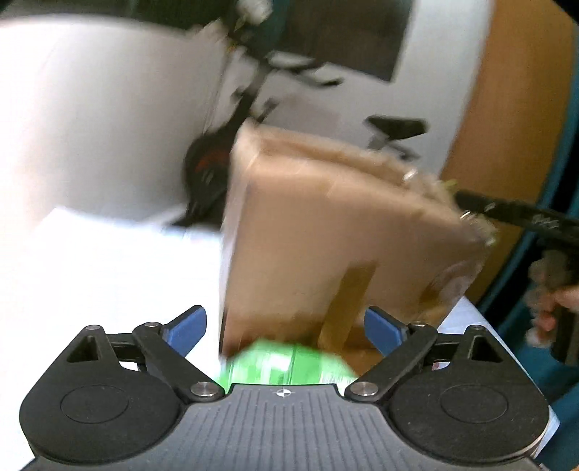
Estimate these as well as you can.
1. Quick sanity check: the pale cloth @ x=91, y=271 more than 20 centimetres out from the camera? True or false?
True.
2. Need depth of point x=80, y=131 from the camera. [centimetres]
70.9 centimetres.
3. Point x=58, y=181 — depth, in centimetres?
70.5 centimetres.
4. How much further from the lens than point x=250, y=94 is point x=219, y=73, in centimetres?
17.7 centimetres.
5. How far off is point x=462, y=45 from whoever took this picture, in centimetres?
81.9 centimetres.
